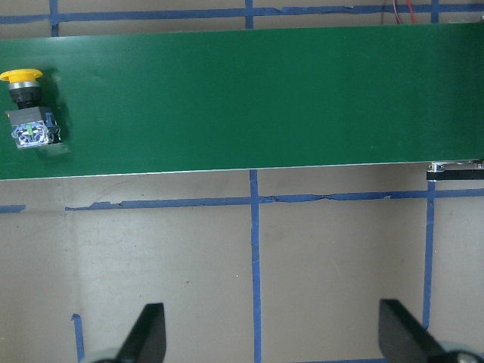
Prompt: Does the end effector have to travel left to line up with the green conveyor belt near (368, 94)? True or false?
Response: False

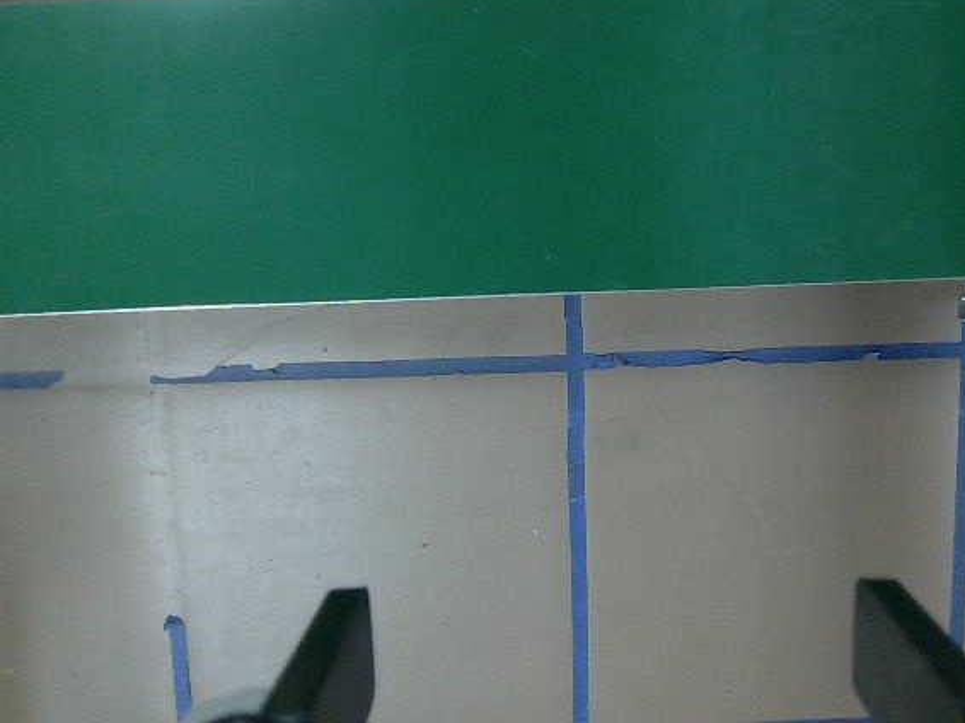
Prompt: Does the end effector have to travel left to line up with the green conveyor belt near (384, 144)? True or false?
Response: True

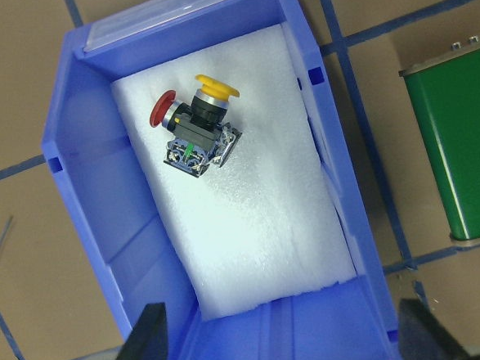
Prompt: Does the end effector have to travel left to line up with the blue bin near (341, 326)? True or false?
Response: False

